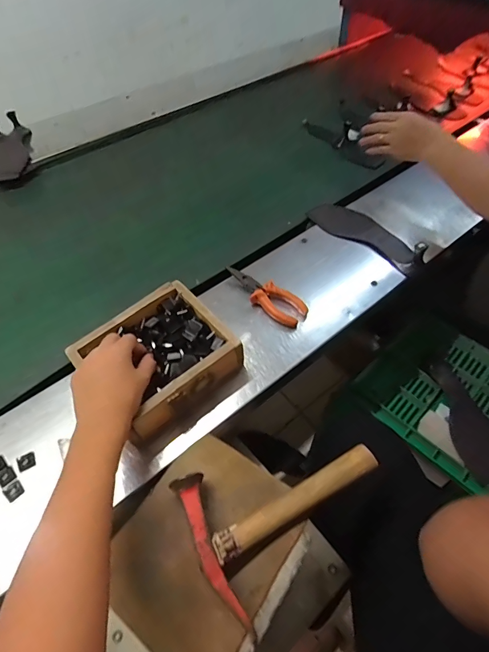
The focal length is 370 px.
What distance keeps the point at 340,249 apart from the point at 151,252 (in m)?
0.375

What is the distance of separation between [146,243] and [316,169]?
42.0cm

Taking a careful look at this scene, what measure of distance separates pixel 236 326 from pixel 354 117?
0.800 m

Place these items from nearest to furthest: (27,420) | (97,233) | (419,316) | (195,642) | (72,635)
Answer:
(72,635) < (195,642) < (27,420) < (97,233) < (419,316)

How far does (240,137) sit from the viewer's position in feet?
3.061

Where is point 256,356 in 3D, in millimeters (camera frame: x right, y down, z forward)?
(18, 44, 530)

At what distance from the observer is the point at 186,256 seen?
76.1 cm

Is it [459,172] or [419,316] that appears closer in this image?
[459,172]

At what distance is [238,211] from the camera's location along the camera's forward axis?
2.778 ft

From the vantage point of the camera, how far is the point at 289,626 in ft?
1.466

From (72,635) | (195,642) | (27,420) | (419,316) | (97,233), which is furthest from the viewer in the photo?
(419,316)

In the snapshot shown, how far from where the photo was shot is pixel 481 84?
1276mm

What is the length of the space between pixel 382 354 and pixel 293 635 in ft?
1.796

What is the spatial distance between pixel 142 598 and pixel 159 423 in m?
0.168

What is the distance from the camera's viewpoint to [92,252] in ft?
2.404

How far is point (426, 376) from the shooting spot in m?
0.744

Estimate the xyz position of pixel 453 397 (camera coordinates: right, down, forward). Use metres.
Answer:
(0.410, 0.140, 0.716)

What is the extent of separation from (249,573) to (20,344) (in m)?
0.535

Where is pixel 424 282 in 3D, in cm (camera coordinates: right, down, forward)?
(41.7, -10.0, 84.9)

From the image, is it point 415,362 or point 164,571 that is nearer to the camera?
point 164,571

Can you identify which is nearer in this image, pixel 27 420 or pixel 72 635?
pixel 72 635

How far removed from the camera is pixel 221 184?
85.2 cm

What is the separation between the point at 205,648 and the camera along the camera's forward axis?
31.7cm
